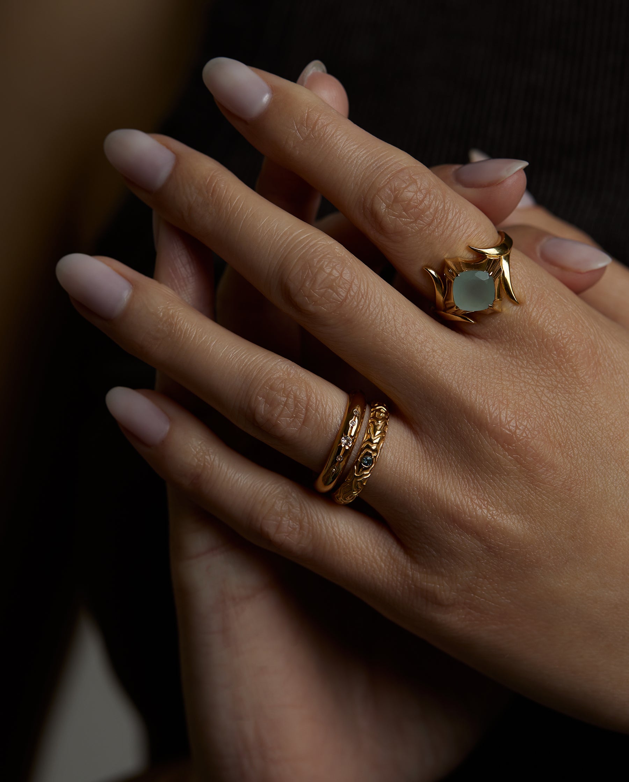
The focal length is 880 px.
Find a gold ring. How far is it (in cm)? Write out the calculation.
Pixel: (365, 455)
Opposite edges: (344, 504), (385, 405)
Apparent size = sqrt((385 - 344)^2 + (504 - 405)^2) = 107 px
Real size ≈ 2.0 cm
Depth = focal length * real size / apparent size = 880 * 2.0 / 107 = 16.4 cm
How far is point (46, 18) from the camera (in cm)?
21.3
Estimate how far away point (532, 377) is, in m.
0.167
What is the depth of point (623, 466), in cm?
17.2
